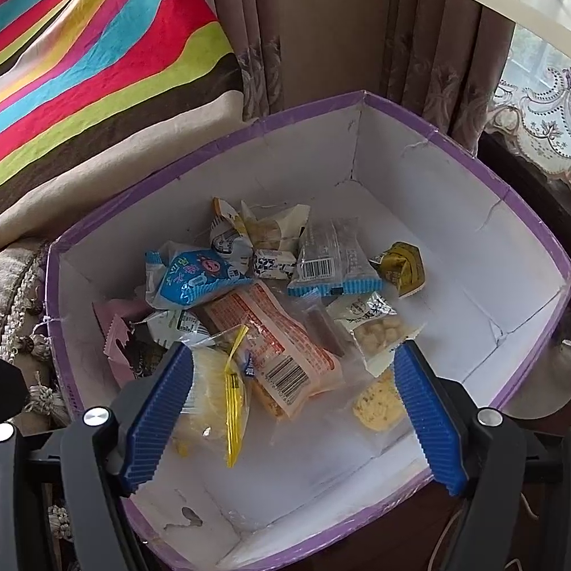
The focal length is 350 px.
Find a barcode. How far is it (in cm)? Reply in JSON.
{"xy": [287, 377], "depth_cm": 23.2}
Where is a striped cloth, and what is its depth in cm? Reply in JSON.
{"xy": [100, 43], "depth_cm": 30.5}
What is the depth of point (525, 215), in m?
0.218
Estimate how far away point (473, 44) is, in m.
0.517
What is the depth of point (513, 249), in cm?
23.9
